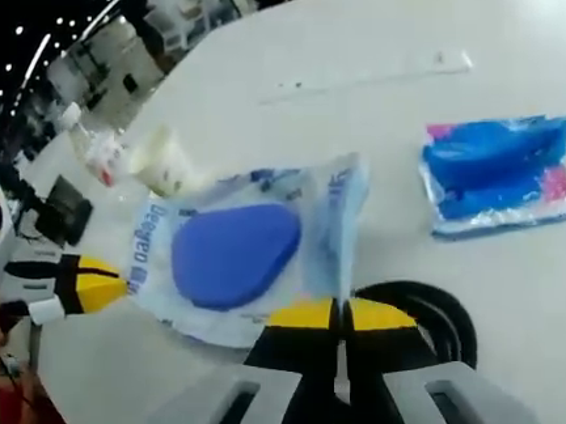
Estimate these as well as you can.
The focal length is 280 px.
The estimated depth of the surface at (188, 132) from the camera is 426 mm.
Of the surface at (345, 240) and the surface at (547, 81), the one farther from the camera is the surface at (547, 81).
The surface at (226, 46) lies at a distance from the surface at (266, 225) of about 661 mm.
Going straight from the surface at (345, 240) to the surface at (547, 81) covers 312 mm.
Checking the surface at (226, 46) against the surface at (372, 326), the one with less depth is the surface at (372, 326).
